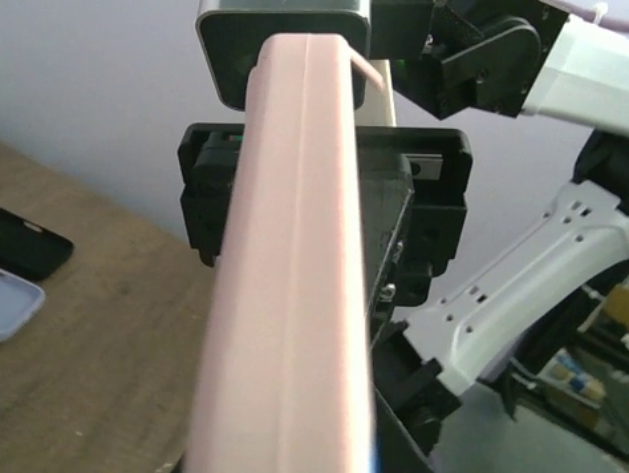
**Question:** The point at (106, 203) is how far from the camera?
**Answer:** 694 millimetres

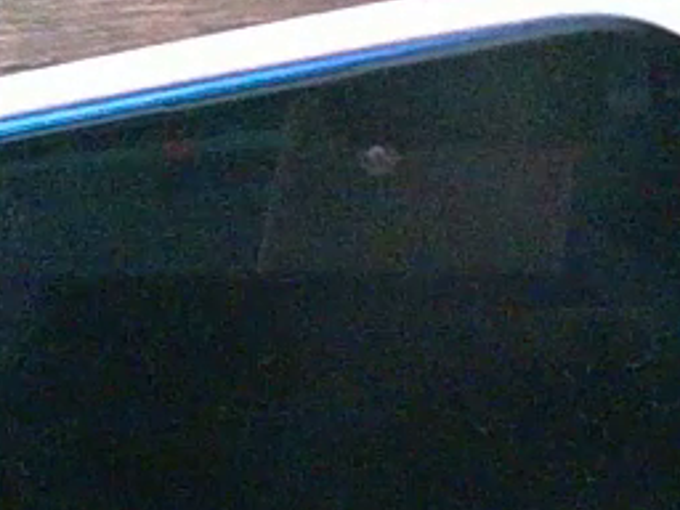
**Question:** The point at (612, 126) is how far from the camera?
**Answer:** 83 millimetres

